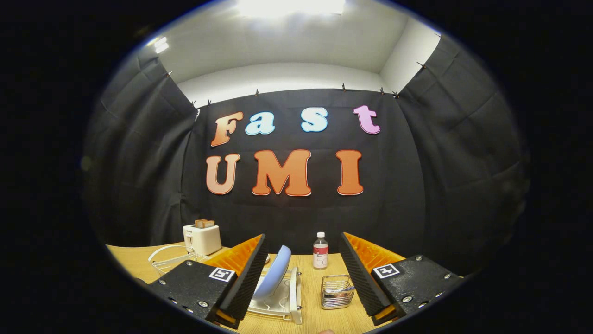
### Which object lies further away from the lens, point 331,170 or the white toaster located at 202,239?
Point 331,170

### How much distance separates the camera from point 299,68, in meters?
Roughly 1.663 meters

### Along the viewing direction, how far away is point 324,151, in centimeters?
Roughly 88.8 centimeters

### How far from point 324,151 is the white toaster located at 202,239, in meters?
Roughly 0.839 meters

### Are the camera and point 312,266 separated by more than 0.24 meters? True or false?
True

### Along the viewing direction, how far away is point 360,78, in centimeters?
Roughly 163.5 centimeters

